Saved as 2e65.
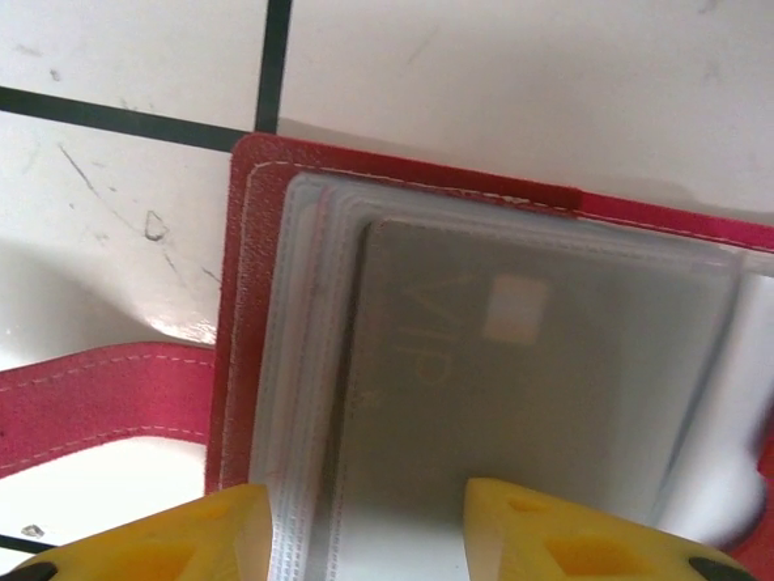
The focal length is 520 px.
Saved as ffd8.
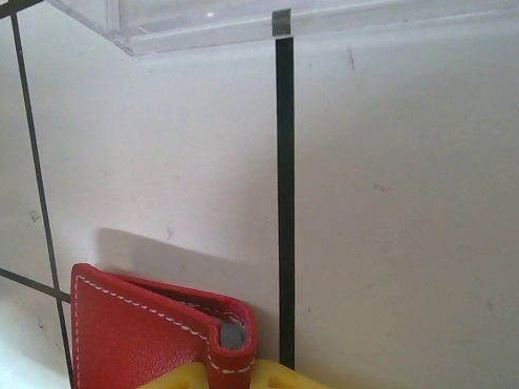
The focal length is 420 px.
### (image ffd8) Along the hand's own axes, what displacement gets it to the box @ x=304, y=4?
1.3 cm right, 7.6 cm up and 1.7 cm forward

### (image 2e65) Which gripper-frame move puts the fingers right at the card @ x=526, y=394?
2.6 cm right, 2.3 cm up and 0.3 cm forward

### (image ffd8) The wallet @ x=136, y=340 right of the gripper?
nope

